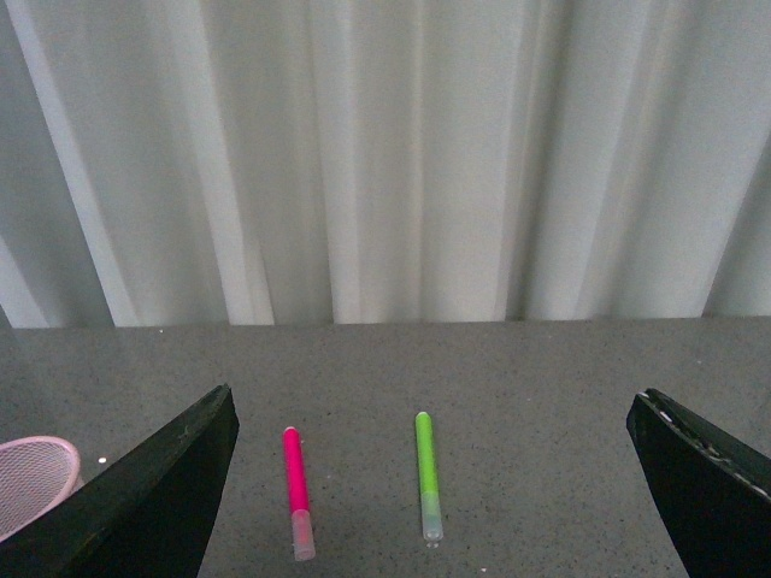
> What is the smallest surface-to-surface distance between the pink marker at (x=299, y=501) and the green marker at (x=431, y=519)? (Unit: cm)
8.5
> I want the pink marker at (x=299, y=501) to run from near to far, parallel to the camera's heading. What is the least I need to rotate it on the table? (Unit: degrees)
14
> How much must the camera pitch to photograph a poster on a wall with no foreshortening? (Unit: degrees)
28
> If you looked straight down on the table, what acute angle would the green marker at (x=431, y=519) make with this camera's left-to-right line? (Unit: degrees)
90
